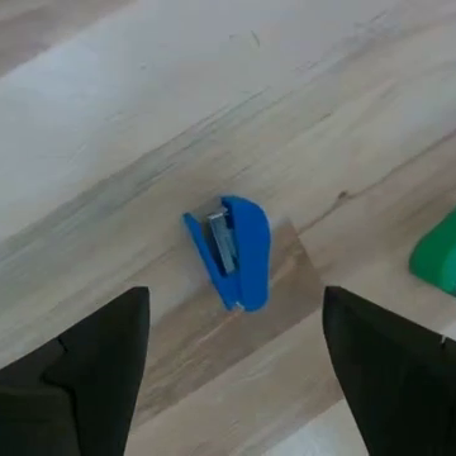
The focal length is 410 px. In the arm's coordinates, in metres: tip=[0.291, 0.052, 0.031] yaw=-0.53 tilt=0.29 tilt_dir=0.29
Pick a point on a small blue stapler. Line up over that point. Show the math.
Small blue stapler: pixel (233, 247)
Where the gripper would land: (214, 277)
Offset right in the image ≈ 0.006 m
Offset up in the image ≈ 0.009 m
Image right, in the arm's axes = (cos(yaw), sin(yaw)) = (cos(-0.53), sin(-0.53)) = (0.863, -0.506)
Image up, in the arm's axes = (-sin(yaw), cos(yaw)) = (0.506, 0.863)
Move = offset right × image right + offset up × image up = 0.006 × (0.863, -0.506) + 0.009 × (0.506, 0.863) = (0.010, 0.005) m
Goal = tip + move = (0.291, 0.052) + (0.010, 0.005) = (0.301, 0.057) m
Distance to move = √(0.010² + 0.005²) = 0.011 m
Already lined up (within 0.02 m)? 0.011 < 0.02, so yes
